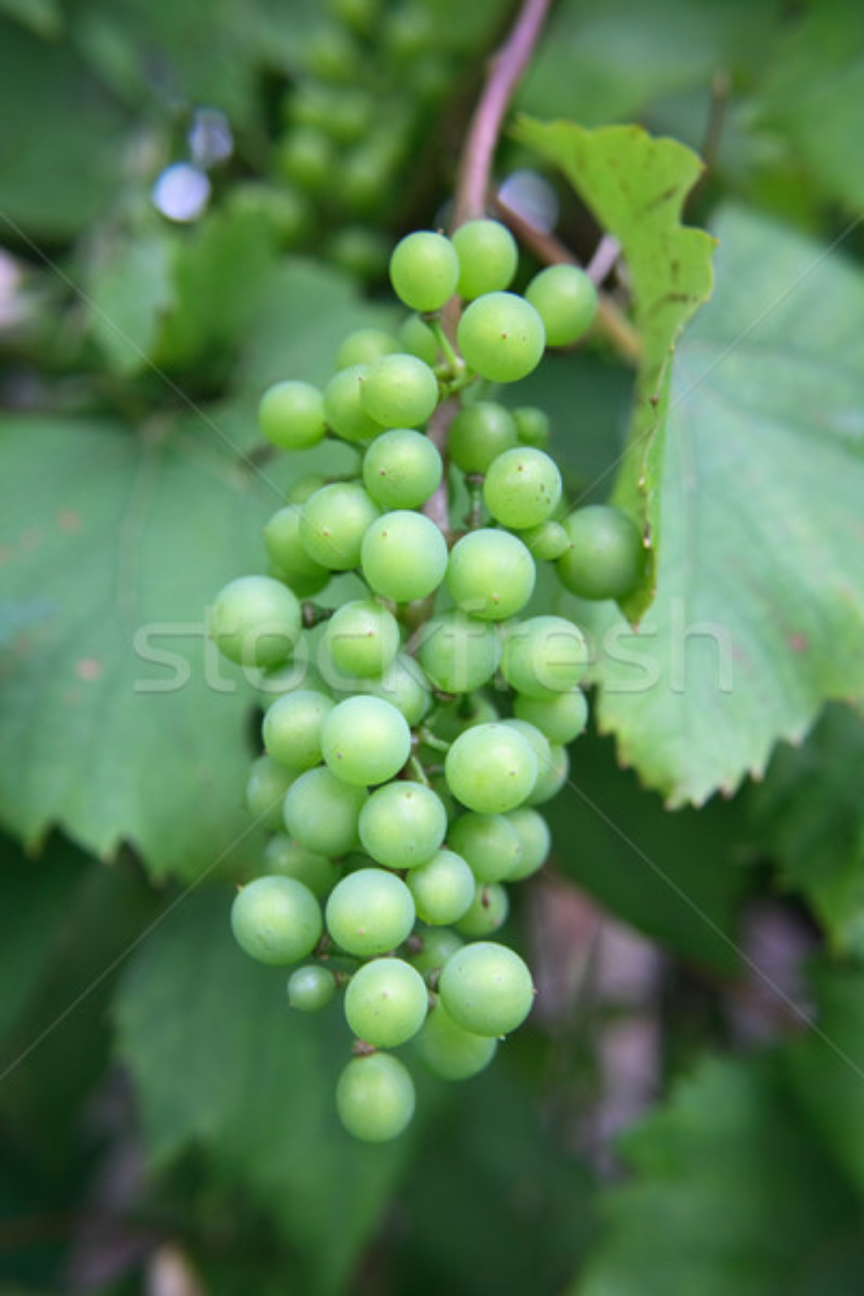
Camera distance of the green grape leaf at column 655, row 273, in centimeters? 26.6
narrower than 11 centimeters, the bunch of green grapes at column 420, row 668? yes
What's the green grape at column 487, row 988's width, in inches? 0.5
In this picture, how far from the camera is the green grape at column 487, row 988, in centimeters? 21.3
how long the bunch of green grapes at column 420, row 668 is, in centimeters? 12.2
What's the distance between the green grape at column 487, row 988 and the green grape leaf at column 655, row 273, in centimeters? 11.6
